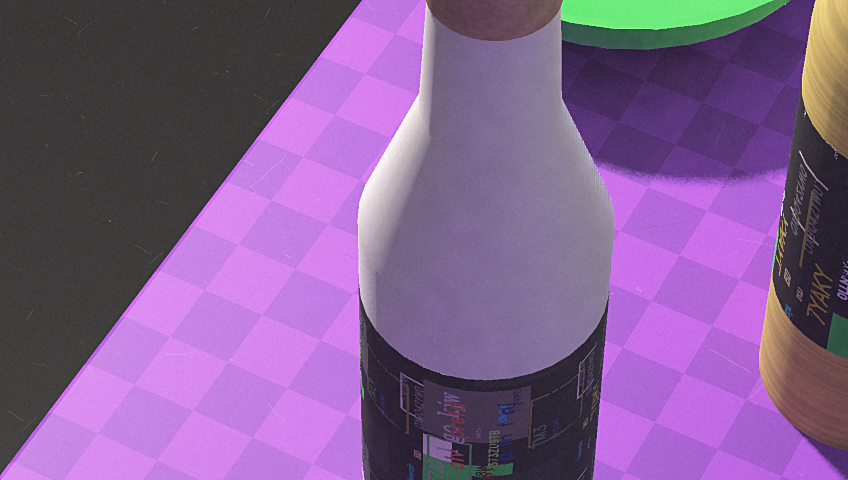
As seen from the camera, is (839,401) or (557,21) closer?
(557,21)

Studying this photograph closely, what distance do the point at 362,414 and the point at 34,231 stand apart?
4.503ft

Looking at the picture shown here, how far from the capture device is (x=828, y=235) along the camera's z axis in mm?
745

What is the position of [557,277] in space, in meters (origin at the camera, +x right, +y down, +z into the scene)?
(0.030, 0.009, 0.658)

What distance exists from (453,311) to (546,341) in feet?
0.084

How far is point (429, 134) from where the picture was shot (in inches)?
25.28

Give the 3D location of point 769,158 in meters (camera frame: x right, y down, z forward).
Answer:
(0.104, -0.024, 0.872)

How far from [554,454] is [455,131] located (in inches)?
4.34

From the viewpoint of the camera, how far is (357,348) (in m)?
0.826

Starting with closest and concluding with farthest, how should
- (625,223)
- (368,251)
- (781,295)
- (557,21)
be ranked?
(557,21) < (368,251) < (781,295) < (625,223)

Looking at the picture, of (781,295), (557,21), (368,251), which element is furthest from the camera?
(781,295)

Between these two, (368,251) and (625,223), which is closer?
(368,251)

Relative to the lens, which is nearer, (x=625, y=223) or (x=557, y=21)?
(x=557, y=21)

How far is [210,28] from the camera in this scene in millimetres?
2203

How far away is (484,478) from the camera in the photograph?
0.707m

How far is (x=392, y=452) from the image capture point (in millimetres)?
716

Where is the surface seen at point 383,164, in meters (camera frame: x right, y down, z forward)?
(-0.009, -0.017, 0.666)

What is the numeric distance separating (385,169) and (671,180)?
22.0cm

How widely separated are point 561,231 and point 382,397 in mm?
75

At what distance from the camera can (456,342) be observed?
66.7 cm

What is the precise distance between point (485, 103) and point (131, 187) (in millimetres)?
1495

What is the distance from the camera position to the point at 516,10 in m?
0.603

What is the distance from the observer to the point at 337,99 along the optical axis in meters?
0.887
